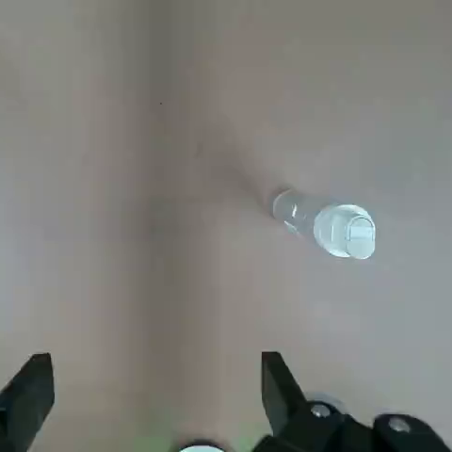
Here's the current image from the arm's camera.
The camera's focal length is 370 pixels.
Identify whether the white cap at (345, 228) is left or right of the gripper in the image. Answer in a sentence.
The lateral correction needed for the white cap at (345, 228) is to the right.

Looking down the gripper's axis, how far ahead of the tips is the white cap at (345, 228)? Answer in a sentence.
The approach-axis offset between the TCP and the white cap at (345, 228) is 233 millimetres.

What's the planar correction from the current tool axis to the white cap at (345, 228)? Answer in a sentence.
The alignment correction needed for the white cap at (345, 228) in the gripper frame is 182 millimetres to the right and 27 millimetres up.

